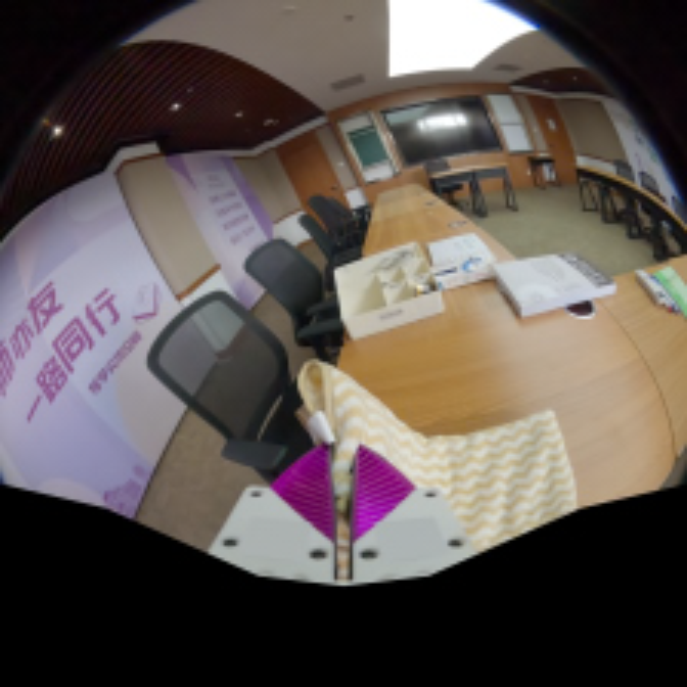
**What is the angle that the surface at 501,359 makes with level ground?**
0°

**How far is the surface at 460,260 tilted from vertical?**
82°

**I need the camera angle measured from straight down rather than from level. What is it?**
58°

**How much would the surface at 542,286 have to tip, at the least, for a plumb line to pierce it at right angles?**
1°

